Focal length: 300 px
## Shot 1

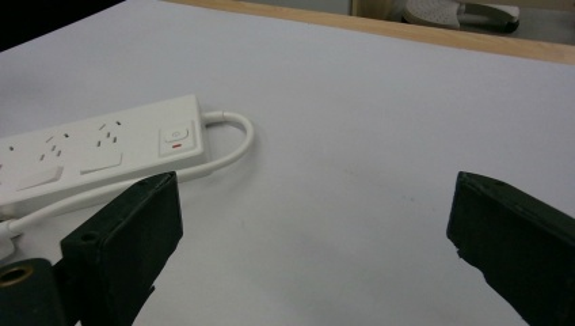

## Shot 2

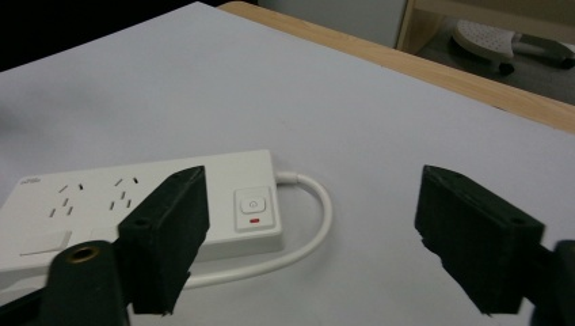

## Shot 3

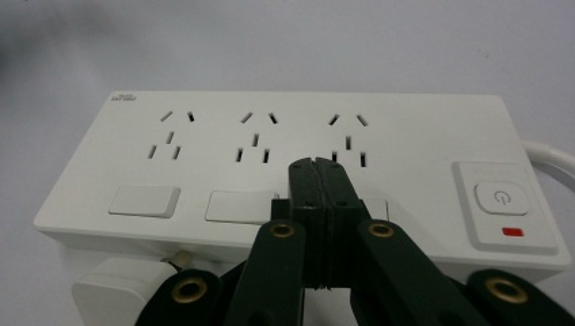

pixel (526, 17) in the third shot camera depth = 21.8 cm.
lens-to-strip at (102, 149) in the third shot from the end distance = 23.3 cm.
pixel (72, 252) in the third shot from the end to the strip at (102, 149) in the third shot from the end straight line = 20.6 cm.
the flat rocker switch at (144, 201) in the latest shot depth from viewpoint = 12.5 cm.
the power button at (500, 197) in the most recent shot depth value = 11.2 cm.
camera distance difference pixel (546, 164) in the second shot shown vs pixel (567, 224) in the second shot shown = 4.3 cm.
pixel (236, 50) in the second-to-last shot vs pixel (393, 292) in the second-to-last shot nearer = Pixel (393, 292) in the second-to-last shot.
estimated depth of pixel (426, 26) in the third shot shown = 22.0 cm.
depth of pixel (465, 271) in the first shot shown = 16.9 cm.
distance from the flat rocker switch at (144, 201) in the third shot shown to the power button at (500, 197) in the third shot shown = 14.3 cm.
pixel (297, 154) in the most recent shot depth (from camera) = 13.4 cm.
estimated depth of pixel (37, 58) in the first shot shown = 42.9 cm.
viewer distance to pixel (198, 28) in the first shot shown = 45.8 cm.
